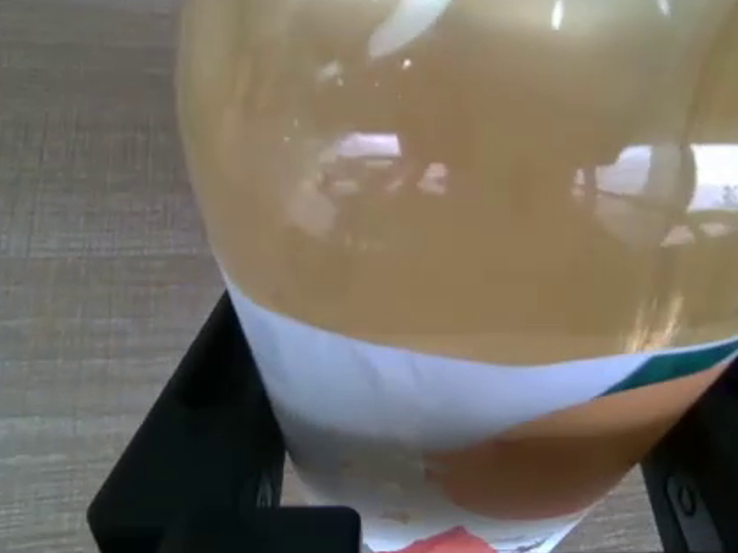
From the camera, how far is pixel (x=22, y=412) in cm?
About 16 cm.
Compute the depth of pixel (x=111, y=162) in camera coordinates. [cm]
Depth: 20 cm.
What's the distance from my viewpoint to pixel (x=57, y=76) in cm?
21 cm from the camera.
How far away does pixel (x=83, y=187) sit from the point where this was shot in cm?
About 20 cm.
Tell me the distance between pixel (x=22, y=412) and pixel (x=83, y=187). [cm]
It comes to 8 cm.
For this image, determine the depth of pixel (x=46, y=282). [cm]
It's 18 cm away.
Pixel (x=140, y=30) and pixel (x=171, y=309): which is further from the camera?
That would be pixel (x=140, y=30).
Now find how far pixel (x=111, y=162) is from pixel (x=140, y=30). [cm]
That's roughly 7 cm.
